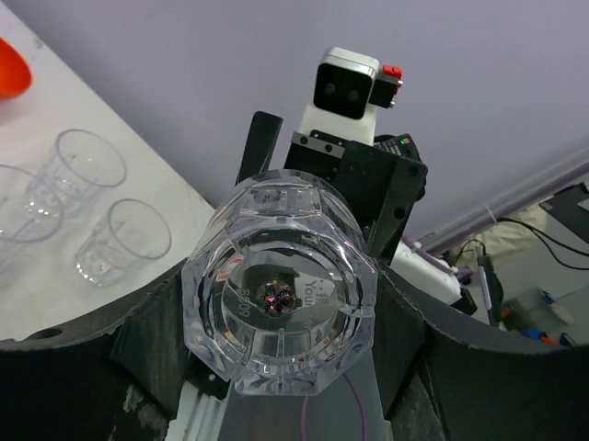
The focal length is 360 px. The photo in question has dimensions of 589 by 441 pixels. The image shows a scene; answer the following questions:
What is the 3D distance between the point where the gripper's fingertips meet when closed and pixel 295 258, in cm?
3.7

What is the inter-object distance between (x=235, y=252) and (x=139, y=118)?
0.67m

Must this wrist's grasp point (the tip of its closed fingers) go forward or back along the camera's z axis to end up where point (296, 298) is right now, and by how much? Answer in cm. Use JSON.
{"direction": "back", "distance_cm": 3.0}

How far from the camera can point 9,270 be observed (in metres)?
0.37

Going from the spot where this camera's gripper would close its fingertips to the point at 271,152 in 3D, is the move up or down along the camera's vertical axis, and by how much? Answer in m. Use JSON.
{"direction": "up", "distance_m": 0.076}

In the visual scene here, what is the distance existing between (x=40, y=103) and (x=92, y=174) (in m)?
0.12

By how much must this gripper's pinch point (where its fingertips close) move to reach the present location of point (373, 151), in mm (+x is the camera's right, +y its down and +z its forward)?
(59, -75, 104)

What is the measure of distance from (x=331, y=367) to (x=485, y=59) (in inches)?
25.30

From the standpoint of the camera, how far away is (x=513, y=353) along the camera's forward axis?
0.153ft

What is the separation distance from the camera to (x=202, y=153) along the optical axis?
71.4 cm

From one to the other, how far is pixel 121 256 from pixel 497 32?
665 millimetres

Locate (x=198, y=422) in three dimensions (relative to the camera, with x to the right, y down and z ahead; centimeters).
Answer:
(-12.6, 24.6, 44.0)

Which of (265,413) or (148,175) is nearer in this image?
(265,413)

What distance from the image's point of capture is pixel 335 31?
0.59 meters

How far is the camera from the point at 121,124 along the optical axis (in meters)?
0.63

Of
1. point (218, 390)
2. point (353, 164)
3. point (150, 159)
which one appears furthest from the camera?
point (150, 159)

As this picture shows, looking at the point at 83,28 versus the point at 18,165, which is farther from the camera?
the point at 83,28

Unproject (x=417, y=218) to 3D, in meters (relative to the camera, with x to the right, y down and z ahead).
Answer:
(0.249, -0.011, 0.761)

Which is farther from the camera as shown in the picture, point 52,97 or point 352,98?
point 52,97

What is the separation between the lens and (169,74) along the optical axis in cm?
63.9

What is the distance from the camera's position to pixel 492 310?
0.71 m

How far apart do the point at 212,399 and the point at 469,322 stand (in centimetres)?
47.3

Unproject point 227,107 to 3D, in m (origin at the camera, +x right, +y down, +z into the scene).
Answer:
(-0.135, -0.215, 0.665)

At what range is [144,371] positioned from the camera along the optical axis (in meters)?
0.09

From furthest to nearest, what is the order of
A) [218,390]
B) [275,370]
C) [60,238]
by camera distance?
[218,390] > [60,238] > [275,370]

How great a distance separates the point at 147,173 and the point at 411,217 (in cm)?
52.6

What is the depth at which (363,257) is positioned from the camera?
0.12 m
